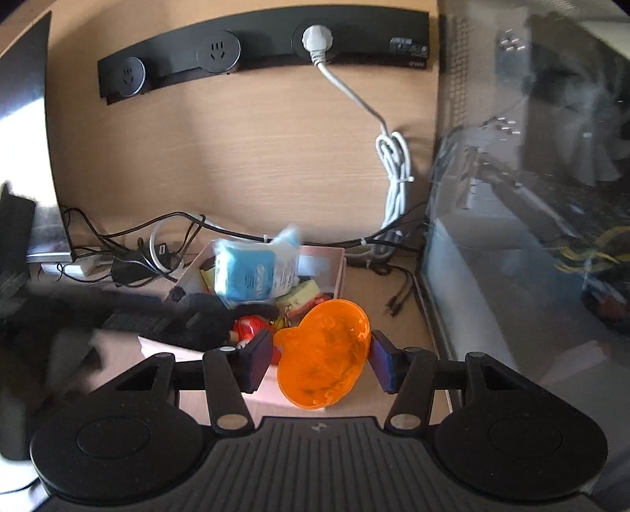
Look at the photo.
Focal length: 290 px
A string stretched from the orange disc near x=325, y=351 to point x=178, y=145 would measure 39.3 cm.
Comparing the orange disc near x=325, y=351 and point x=122, y=155, the smaller distance from the camera belongs to the orange disc near x=325, y=351.
Point x=308, y=237 is at a depth of 44.6 cm.
The camera is separated from point x=431, y=244 by 33.5 cm.
The camera's distance to point x=178, y=145 comes out to 37.4 cm.
The direct distance between point x=175, y=312 and point x=143, y=75 works out to 33.6 cm.
Point x=363, y=149 lies at roughly 36.3 cm from the camera.
